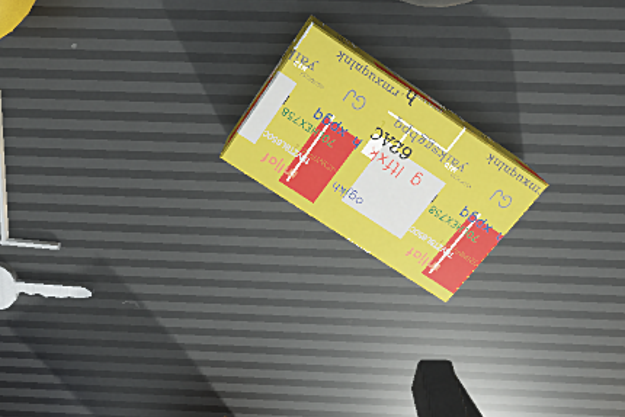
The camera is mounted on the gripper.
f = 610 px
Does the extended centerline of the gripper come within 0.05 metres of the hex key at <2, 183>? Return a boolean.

false

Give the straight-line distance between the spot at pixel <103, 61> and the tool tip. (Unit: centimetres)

14.6 centimetres

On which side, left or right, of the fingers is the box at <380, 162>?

right

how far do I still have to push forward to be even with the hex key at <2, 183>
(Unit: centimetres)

12.6 centimetres

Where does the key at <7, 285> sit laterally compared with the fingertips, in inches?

3.7 inches to the left

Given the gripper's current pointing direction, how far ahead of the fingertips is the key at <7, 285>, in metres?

0.113 metres

